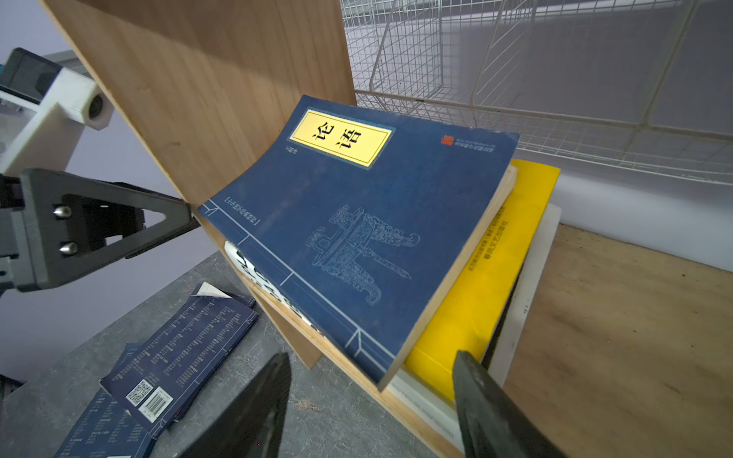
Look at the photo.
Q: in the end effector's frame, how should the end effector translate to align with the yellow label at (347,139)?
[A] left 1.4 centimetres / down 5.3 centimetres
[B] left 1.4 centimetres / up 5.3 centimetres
B
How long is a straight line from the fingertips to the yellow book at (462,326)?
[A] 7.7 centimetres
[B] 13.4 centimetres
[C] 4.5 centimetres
C
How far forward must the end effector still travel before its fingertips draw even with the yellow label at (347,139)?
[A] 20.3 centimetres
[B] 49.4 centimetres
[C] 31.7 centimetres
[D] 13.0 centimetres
D
